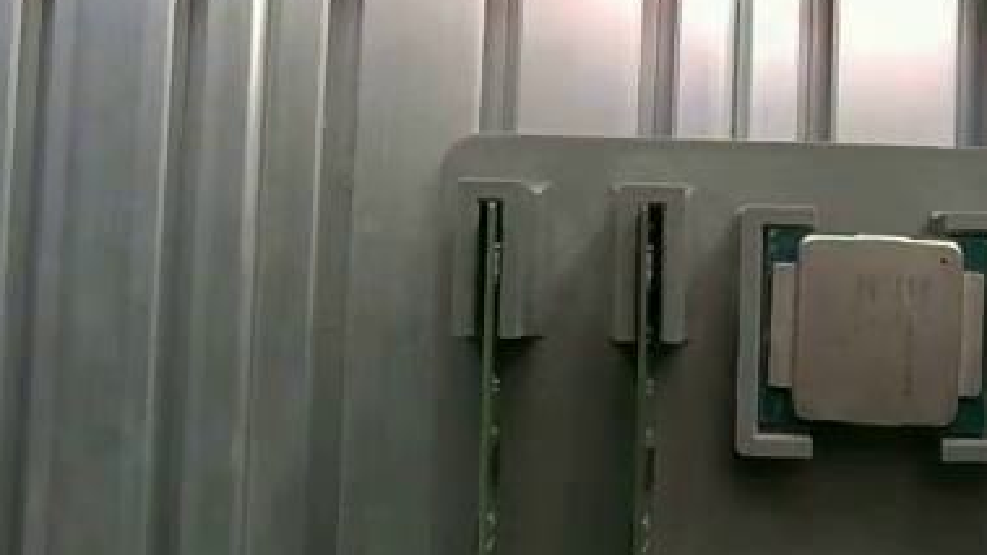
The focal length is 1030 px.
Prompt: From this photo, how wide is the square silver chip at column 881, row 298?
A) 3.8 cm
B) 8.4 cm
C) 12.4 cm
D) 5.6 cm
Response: A

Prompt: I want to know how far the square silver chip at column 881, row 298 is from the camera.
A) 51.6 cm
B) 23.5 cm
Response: B

